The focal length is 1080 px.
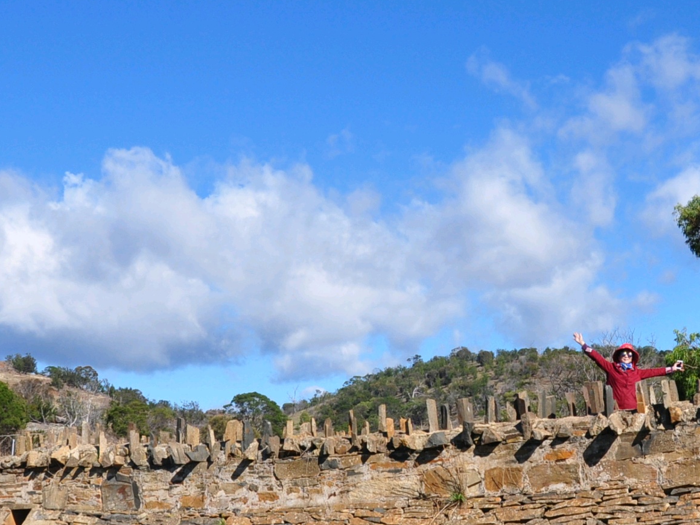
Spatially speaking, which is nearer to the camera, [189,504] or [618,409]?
[618,409]

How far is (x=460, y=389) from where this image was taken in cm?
3880

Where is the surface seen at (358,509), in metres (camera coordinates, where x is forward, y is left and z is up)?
(10.89, -0.10, -2.48)

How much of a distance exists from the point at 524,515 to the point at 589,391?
1311 mm

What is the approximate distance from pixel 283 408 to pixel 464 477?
101 ft

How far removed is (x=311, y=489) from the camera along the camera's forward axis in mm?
11267

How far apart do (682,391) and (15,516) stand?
35.4ft

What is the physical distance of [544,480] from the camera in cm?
995

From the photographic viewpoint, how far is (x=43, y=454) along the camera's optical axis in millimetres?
13140

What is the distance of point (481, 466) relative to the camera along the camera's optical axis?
33.9 feet

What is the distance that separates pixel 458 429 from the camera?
34.4 ft

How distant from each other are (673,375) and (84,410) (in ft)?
95.6

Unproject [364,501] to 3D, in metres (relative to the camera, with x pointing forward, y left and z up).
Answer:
(10.89, -0.17, -2.41)

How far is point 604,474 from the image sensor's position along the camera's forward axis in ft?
31.7

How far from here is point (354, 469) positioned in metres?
11.0

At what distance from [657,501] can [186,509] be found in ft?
17.4

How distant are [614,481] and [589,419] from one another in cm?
61

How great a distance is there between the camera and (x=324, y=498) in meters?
11.2

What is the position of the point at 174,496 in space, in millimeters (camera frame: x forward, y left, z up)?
(12159, 1898, -2587)
